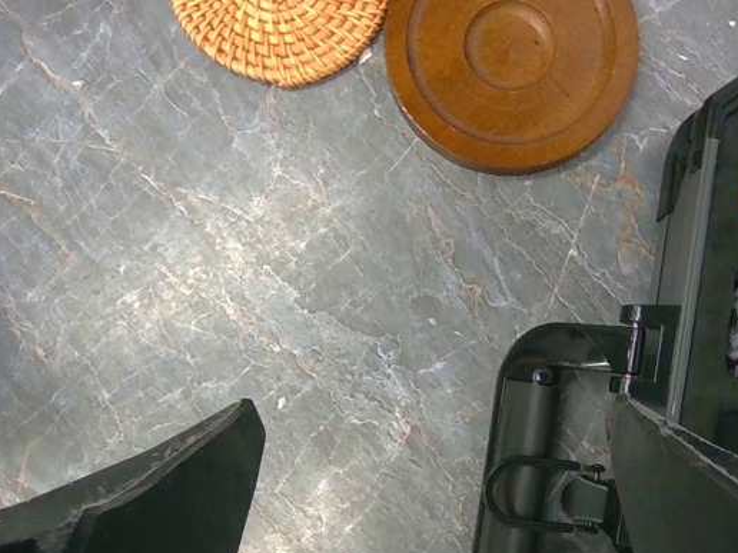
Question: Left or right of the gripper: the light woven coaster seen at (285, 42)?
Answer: Left

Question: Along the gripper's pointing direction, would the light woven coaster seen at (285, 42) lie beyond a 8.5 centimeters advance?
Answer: Yes

